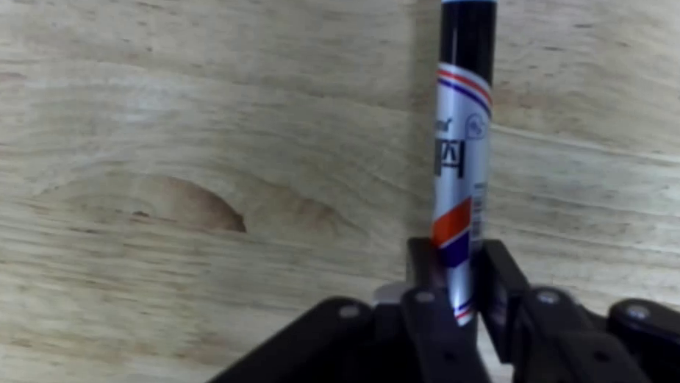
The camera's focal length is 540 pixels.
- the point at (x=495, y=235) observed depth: 0.185 m
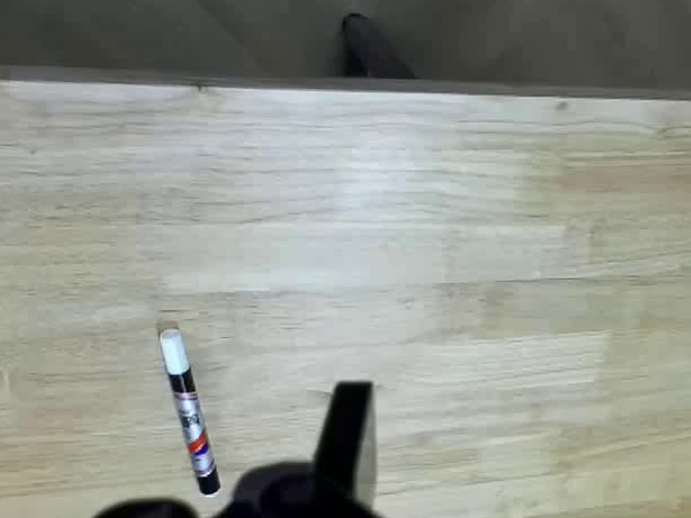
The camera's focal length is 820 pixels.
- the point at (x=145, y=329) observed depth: 0.566 m
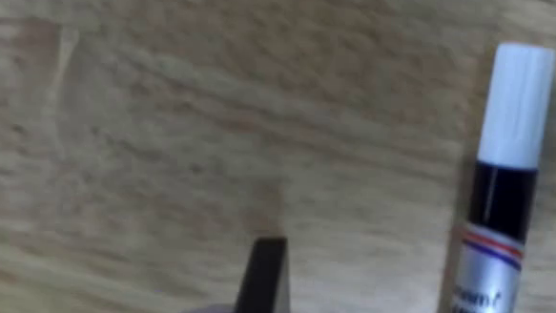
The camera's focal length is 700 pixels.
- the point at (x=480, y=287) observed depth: 0.162 m
